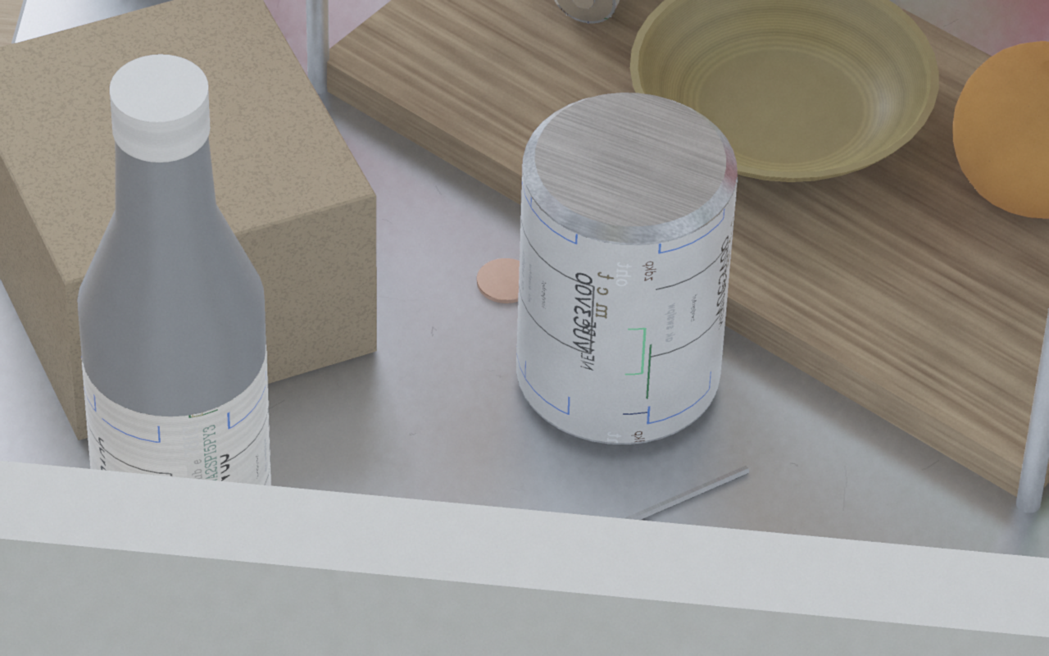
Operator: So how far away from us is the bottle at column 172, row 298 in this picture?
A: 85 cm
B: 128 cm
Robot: B
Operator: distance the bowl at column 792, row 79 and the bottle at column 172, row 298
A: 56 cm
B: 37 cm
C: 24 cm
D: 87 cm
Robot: B
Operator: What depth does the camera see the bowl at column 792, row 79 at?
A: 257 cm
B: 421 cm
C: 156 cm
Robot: C
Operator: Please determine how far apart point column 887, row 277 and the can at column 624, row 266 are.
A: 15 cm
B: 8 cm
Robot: A
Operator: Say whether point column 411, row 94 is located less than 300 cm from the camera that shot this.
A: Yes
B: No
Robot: A
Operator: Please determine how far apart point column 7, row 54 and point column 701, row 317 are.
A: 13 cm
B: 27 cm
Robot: B
